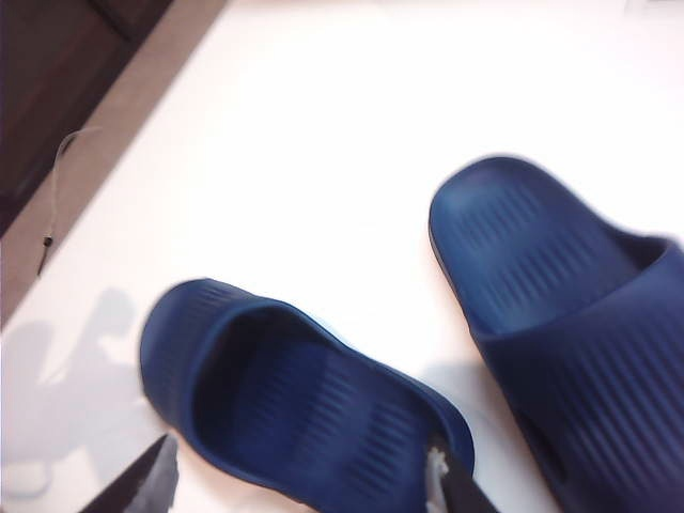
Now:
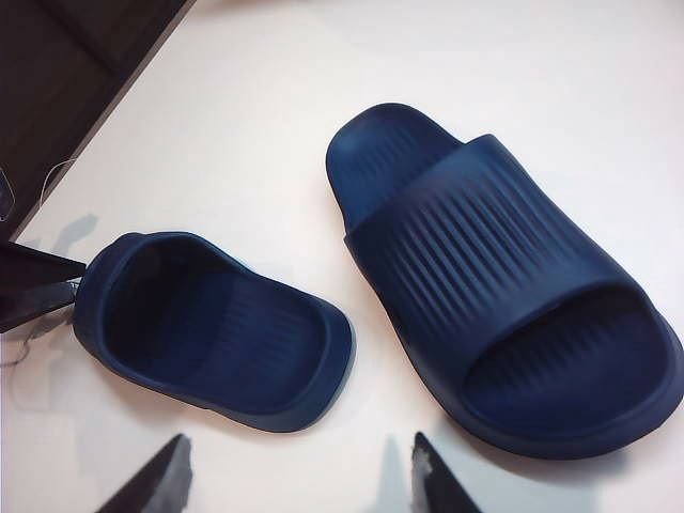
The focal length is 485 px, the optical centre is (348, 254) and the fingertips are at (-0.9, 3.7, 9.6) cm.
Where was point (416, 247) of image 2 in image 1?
[593, 386]
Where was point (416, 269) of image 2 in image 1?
[592, 413]
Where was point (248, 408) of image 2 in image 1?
out of view
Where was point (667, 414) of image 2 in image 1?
out of view
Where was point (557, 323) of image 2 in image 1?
out of view
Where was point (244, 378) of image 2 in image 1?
[348, 483]
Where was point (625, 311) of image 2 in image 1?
out of view
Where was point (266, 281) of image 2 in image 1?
[367, 362]
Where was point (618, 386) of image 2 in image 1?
out of view
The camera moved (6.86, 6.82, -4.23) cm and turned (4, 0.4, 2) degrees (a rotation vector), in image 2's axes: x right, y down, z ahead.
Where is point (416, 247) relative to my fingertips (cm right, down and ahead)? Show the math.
In image 1: (593, 386)
Lens distortion: small
Without the rotation = (593, 386) rotated by (-4, -0.4, -2) degrees = (599, 414)
Parallax in x = 599 - 416 = 183 px
Pixels from centre = 599 - 348 = 251 px
Depth = (focal length · move right - pixels from centre · move ahead) / parallax = (485 · 6.86 - 251 · (-4.23)) / 183 = (3327.1 - (-1061.73)) / 183 = 4388.83 / 183 = 24.0 cm
Right of the camera = (x - centre x) · depth / focal length = (416 - 348) · 24.0 / 485 = 3.4 cm
Down from the camera = (y - centre y) · depth / focal length = (247 - 254) · 24.0 / 485 = -0.3 cm
From the fingertips = (right, down, depth) - fingertips = (3.4, -0.3, 24.0) - (-0.9, 3.7, 9.6) = (4.3, -4.0, 14.4) cm
Would closing now pinch that exact spot? no
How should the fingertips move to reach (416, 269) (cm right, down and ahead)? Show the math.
In image 1: (592, 413)
Lens distortion: small
Without the rotation = (592, 413) rotated by (-4, -0.4, -2) degrees = (600, 442)
Parallax in x = 600 - 416 = 184 px
Pixels from centre = 600 - 348 = 252 px
Depth = (focal length · move right - pixels from centre · move ahead) / parallax = (485 · 6.86 - 252 · (-4.23)) / 184 = (3327.1 - (-1065.96)) / 184 = 4393.06 / 184 = 23.9 cm
Right of the camera = (x - centre x) · depth / focal length = (416 - 348) · 23.9 / 485 = 3.4 cm
Down from the camera = (y - centre y) · depth / focal length = (269 - 254) · 23.9 / 485 = 0.7 cm
From the fingertips = (right, down, depth) - fingertips = (3.4, 0.7, 23.9) - (-0.9, 3.7, 9.6) = (4.3, -3.0, 14.3) cm
Would closing now pinch that exact spot? no
